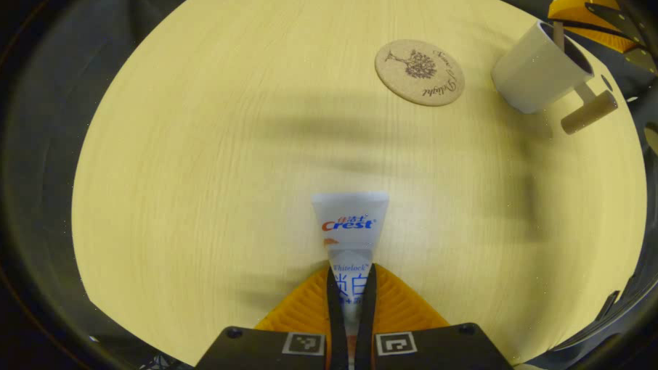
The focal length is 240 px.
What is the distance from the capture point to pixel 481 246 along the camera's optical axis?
155mm

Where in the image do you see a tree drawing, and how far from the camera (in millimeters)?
(419, 72), 178 millimeters

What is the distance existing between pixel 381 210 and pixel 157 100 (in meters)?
0.249

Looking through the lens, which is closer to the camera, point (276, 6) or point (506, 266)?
point (506, 266)

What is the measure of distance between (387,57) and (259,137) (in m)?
0.144

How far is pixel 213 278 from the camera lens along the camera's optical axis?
15.4 centimetres

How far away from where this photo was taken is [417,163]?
0.546 ft

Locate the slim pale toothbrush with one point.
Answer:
(559, 35)

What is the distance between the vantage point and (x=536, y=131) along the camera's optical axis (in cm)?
17.2

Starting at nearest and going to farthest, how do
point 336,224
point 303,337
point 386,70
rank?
1. point 303,337
2. point 336,224
3. point 386,70

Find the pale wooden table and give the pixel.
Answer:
[208, 145]

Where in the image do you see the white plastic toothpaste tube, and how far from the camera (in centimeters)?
[350,231], 14.3 centimeters

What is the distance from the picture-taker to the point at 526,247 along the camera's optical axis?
0.501ft

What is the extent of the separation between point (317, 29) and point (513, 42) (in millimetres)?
306

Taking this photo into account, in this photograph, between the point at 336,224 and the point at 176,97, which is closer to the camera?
the point at 336,224

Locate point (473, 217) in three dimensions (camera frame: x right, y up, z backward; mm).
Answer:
(116, -32, -159)

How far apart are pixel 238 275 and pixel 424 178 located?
0.543 feet

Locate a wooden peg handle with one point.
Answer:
[591,113]

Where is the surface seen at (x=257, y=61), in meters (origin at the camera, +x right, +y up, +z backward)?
(-0.071, 0.132, -0.183)

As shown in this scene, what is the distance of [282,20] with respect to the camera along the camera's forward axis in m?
0.193

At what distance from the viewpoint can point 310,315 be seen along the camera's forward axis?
0.312 feet

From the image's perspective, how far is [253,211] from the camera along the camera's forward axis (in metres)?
0.162
